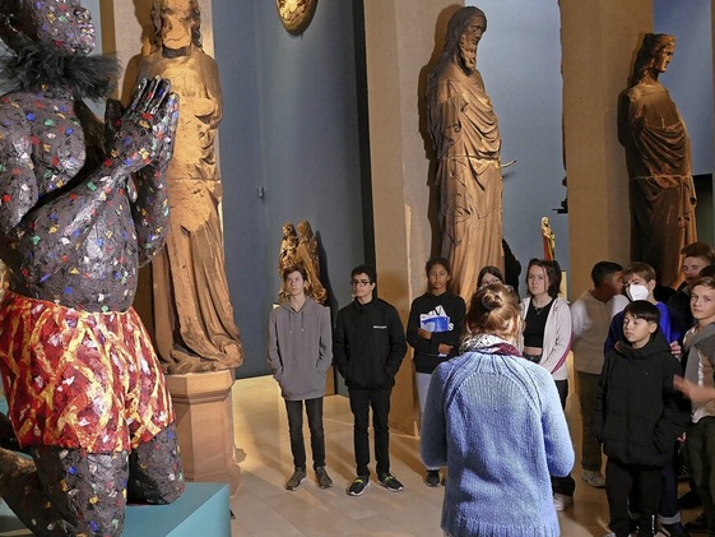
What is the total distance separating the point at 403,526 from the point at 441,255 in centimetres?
294

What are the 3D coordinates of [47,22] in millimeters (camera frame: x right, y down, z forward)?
(-845, -671, 2097)

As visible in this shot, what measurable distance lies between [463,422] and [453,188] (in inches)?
180

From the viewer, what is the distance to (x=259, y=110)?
444 inches

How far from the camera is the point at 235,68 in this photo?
1106 centimetres

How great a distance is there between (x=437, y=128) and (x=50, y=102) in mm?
5176

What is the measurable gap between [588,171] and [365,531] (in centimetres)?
448

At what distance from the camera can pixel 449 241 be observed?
6.97m

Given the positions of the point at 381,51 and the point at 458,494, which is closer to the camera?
the point at 458,494

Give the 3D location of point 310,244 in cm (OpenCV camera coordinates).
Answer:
(-58, -30, 961)

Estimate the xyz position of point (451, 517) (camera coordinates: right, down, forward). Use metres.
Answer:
(0.32, 0.84, 2.65)

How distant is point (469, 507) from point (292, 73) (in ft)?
27.6

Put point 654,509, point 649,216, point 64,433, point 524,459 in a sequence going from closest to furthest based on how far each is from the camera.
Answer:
1. point 64,433
2. point 524,459
3. point 654,509
4. point 649,216

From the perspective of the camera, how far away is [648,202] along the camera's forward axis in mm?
7297

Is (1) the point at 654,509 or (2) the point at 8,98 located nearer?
(2) the point at 8,98

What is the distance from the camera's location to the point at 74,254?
2.03m

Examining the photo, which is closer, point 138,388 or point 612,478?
point 138,388

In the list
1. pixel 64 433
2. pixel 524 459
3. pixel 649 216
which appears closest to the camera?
pixel 64 433

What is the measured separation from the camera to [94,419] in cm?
203

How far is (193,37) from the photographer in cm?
522

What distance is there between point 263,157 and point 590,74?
5.14 m

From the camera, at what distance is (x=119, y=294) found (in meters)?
2.18

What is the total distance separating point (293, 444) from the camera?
5725 mm
